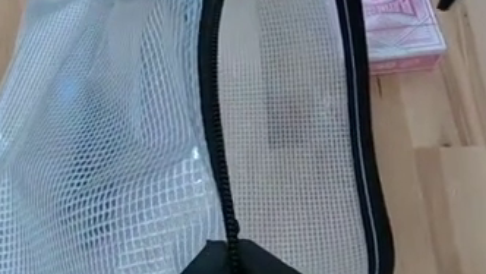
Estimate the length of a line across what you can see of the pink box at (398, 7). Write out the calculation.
Actual span ≈ 4.3 cm
Edge pixels: (363, 13), (430, 3)
Span in the image = √((430 - 363)² + (13 - 3)²) = 68 px
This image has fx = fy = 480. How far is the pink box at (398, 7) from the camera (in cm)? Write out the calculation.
Distance from the camera = focal length × actual span / span in the image = 480 × 4.3 / 68 = 30.4 cm
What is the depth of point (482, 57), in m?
0.309
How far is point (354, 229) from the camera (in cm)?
27.3
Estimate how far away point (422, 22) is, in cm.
30.1
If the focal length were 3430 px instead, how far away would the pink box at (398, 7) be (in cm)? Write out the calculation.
Distance from the camera = focal length × actual span / span in the image = 3430 × 4.3 / 68 = 216.9 cm
